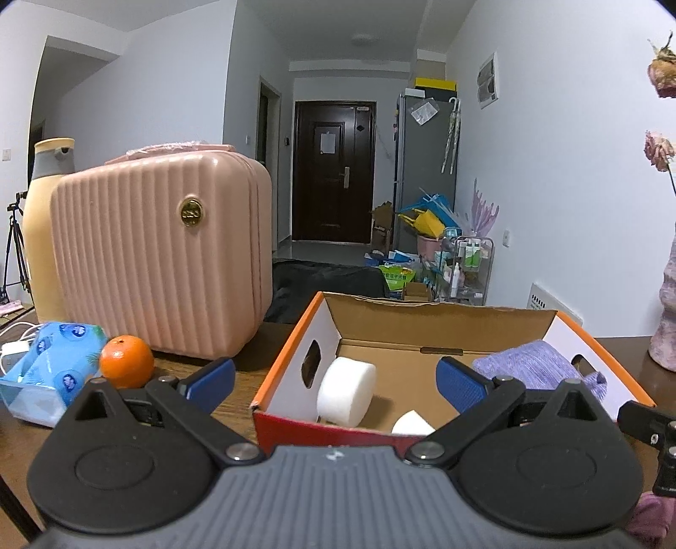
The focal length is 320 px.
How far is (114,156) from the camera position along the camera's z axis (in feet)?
7.71

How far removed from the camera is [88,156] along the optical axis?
2.36m

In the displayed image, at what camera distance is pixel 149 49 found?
6.548ft

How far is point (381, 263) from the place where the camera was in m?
2.92

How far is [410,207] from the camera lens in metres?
2.57

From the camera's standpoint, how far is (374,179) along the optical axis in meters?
4.39

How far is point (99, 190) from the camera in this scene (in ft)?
0.90

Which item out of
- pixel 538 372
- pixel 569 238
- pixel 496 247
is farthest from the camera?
pixel 496 247

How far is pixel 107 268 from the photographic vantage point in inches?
11.93

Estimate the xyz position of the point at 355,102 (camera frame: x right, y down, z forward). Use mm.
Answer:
(274, -2583, 4036)

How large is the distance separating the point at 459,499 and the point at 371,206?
464.2 centimetres

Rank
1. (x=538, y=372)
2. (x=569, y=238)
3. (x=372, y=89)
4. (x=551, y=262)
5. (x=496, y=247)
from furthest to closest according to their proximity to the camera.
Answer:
(x=372, y=89) → (x=496, y=247) → (x=551, y=262) → (x=569, y=238) → (x=538, y=372)

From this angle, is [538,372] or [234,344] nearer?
[538,372]

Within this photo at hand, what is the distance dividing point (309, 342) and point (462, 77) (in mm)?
2928

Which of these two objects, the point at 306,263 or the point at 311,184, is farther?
the point at 311,184

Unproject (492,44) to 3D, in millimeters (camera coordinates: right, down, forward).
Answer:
(1030, -1571, 1460)

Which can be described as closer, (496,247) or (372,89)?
(496,247)

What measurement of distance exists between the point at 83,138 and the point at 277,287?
3140 mm

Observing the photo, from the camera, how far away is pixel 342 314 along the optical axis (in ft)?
1.31

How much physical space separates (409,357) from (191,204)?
30.5 cm

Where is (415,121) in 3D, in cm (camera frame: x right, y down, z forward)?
(70.6, -143.3, 251.0)

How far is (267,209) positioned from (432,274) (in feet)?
6.75

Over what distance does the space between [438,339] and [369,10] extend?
324.5 centimetres
